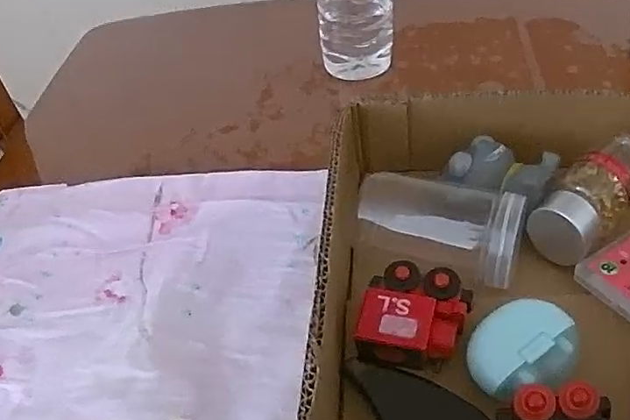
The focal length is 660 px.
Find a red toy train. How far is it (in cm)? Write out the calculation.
Position in the image: (413, 316)
Edges: (362, 303), (462, 328)
Size in the image = √((462 − 362)² + (328 − 303)²) = 103 px
Real size ≈ 5.1 cm
Distance from the camera = focal length × real size / size in the image = 660 × 5.1 / 103 = 32.7 cm
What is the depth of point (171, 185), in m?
0.448
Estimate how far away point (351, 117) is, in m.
0.394
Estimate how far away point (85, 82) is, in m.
0.568
